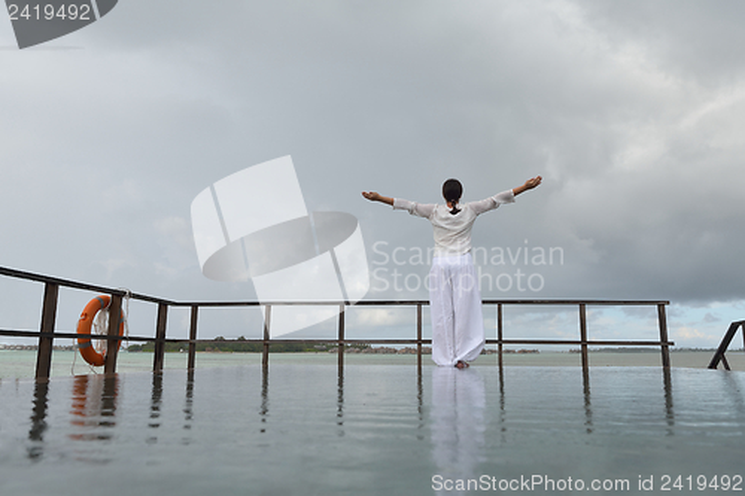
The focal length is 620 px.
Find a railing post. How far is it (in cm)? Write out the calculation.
Location: (46, 329)
Opposite edges: (42, 377), (52, 283)
Size in pixels = √((52 − 42)² + (377 − 283)²) = 95 px
Real size ≈ 74.3 cm
Distance = focal length × real size ÷ size in pixels = 620 × 74.3 ÷ 95 = 484.9 cm
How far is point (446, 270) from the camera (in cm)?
572.9
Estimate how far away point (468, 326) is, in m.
5.681
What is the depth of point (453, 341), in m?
5.729
